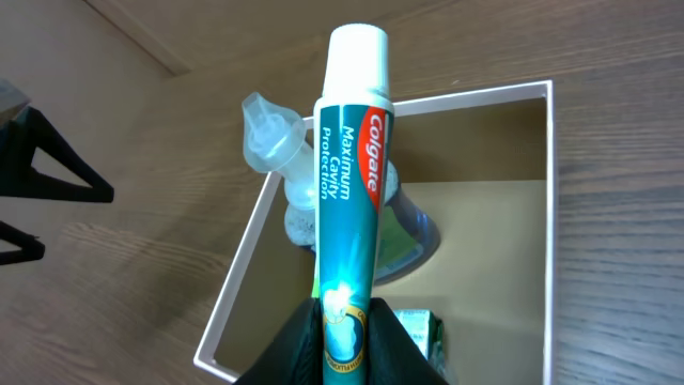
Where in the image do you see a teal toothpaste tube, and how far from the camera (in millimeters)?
(351, 193), 78 millimeters

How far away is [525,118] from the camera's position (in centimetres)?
20.7

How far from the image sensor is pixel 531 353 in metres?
0.213

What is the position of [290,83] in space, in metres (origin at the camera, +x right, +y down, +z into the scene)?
(-0.074, -0.162, 0.524)

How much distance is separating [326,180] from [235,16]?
592mm

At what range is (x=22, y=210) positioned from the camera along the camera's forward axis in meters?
0.670

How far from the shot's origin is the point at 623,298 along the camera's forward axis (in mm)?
205

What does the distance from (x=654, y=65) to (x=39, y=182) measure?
44.7 cm

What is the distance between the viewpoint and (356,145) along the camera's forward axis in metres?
0.077

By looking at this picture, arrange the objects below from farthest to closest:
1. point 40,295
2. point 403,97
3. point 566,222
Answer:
point 40,295 > point 403,97 > point 566,222

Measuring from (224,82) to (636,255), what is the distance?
63.4cm

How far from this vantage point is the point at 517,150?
237 millimetres

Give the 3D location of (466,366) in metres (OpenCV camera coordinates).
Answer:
(0.084, 0.115, 0.227)

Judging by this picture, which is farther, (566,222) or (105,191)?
(105,191)

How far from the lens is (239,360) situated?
0.229 metres

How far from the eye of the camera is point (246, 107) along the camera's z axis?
7.71 inches

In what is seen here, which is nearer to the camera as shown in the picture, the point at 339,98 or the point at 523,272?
the point at 339,98

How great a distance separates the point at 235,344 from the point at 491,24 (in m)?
0.399
